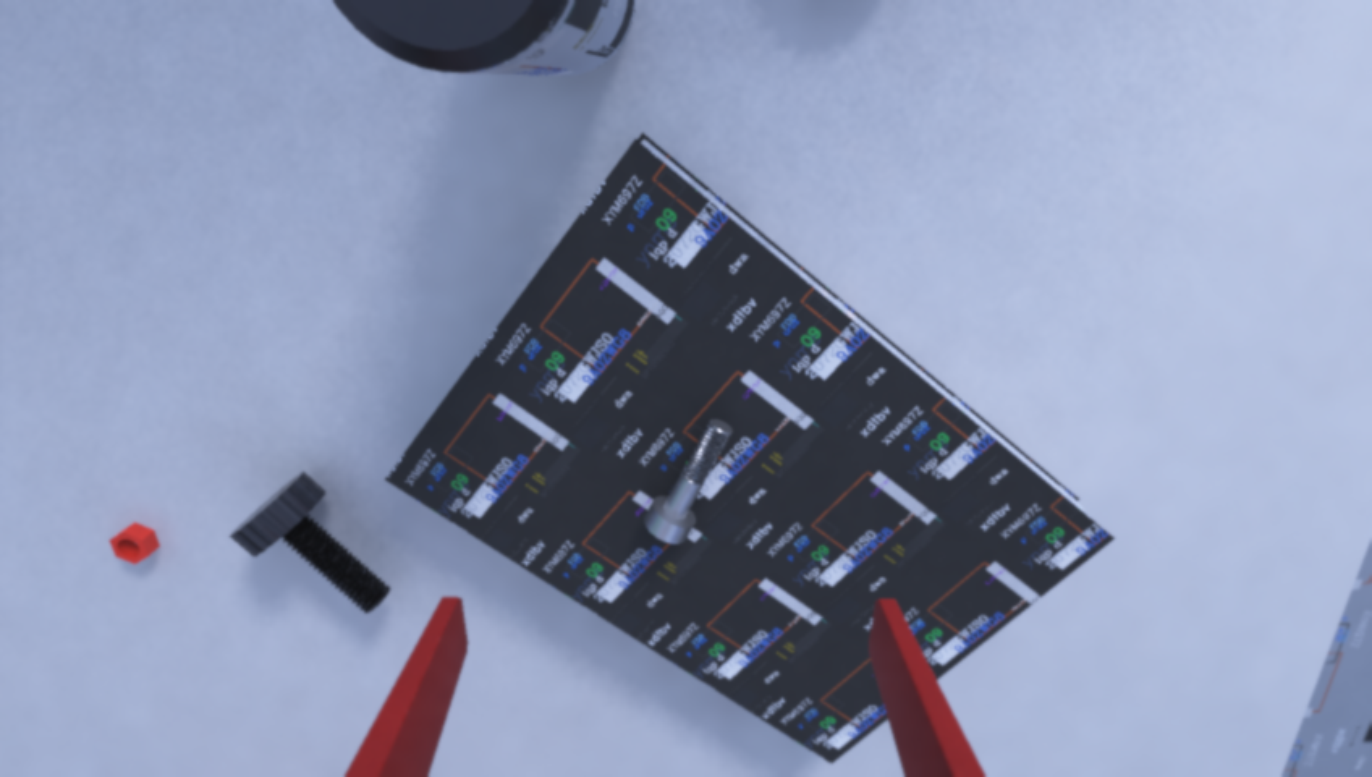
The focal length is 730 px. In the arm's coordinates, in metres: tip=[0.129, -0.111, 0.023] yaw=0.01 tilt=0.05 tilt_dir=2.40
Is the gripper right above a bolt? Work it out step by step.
Bolt: at (675, 505)
Going straight down, the gripper lands at: (683, 407)
Error right in the image ≈ -0.002 m
Error up in the image ≈ -0.035 m
Image right, in the arm's axes = (cos(yaw), sin(yaw)) = (cos(0.01), sin(0.01)) = (1.000, 0.010)
Image up, in the arm's axes = (-sin(yaw), cos(yaw)) = (-0.010, 1.000)
Move = error right × image right + error up × image up = -0.002 × (1.000, 0.010) + (-0.035) × (-0.010, 1.000) = (-0.002, -0.035) m
New position = tip + move = (0.129, -0.111) + (-0.002, -0.035) = (0.127, -0.146) m
Length of the move = √((-0.002)² + (-0.035)²) = 0.035 m
Lined up (within 0.02 m)? 0.035 ≥ 0.02, so no
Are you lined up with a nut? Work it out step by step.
Nut: at (131, 549)
Going straight down, the gripper lands at: (683, 407)
Error right in the image ≈ -0.264 m
Error up in the image ≈ -0.093 m
Image right, in the arm's axes = (cos(yaw), sin(yaw)) = (cos(0.01), sin(0.01)) = (1.000, 0.010)
Image up, in the arm's axes = (-sin(yaw), cos(yaw)) = (-0.010, 1.000)
Move = error right × image right + error up × image up = -0.264 × (1.000, 0.010) + (-0.093) × (-0.010, 1.000) = (-0.263, -0.096) m
New position = tip + move = (0.129, -0.111) + (-0.263, -0.096) = (-0.134, -0.207) m
Length of the move = √((-0.263)² + (-0.096)²) = 0.280 m
Lined up (within 0.02 m)? 0.280 ≥ 0.02, so no
